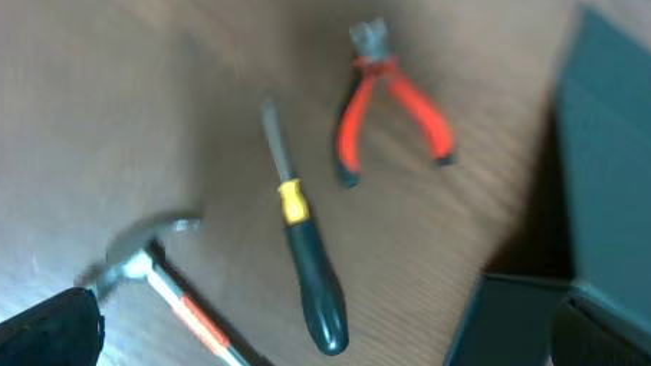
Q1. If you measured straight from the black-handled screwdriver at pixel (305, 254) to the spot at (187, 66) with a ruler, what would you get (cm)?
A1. 12.7

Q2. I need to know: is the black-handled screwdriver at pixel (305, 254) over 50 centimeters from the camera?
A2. No

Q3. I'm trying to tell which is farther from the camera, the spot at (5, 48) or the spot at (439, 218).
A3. spot at (439, 218)

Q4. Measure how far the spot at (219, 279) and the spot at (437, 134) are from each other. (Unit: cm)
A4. 16.1

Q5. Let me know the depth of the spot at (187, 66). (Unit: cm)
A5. 26.6

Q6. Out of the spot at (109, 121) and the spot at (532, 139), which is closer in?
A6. spot at (109, 121)

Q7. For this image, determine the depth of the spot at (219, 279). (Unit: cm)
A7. 26.1

